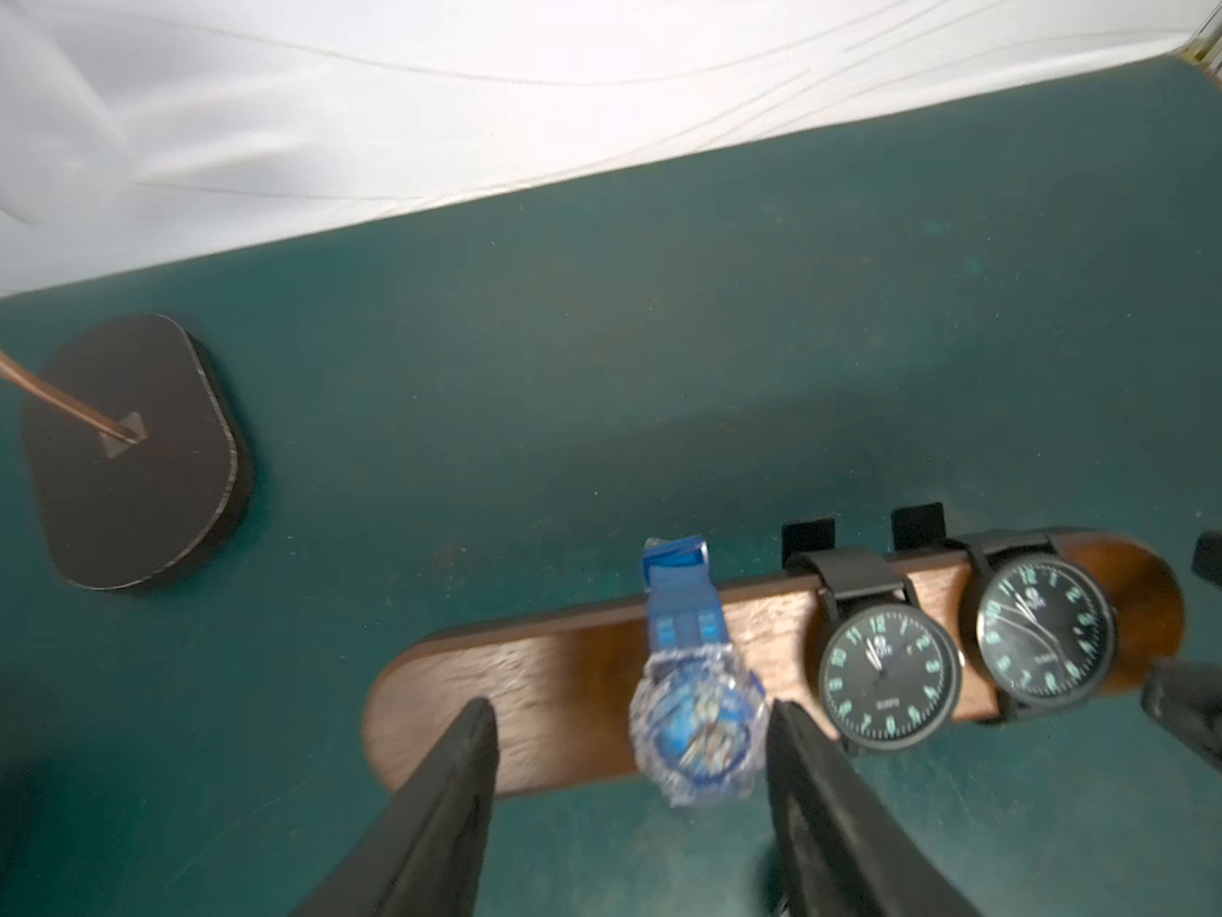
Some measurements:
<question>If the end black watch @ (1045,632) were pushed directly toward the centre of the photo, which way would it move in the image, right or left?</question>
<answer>Left</answer>
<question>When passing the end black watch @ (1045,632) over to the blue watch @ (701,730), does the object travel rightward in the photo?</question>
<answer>No</answer>
